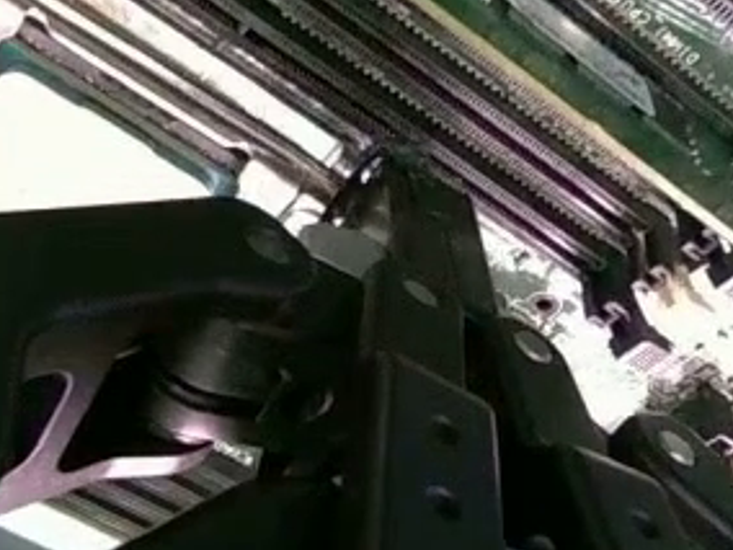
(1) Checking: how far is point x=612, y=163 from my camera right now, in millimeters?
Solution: It's roughly 164 mm from the lens.
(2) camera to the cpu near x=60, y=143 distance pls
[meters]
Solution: I'd estimate 0.161 m.
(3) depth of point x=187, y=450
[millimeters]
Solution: Close to 114 mm.
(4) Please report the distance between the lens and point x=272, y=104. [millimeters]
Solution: Close to 160 mm.
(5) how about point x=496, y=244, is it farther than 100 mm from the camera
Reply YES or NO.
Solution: YES
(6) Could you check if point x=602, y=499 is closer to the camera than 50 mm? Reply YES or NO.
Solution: NO
